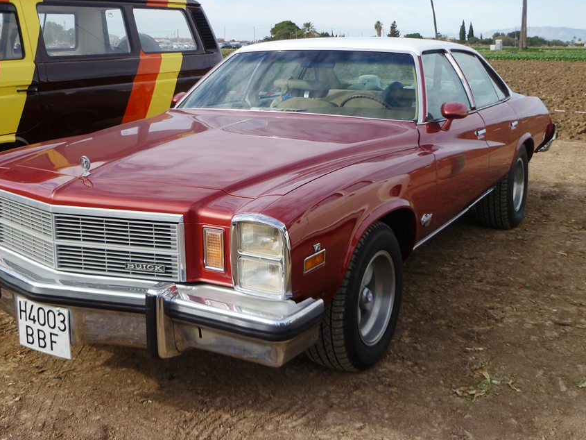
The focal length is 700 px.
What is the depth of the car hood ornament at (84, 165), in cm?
259.0
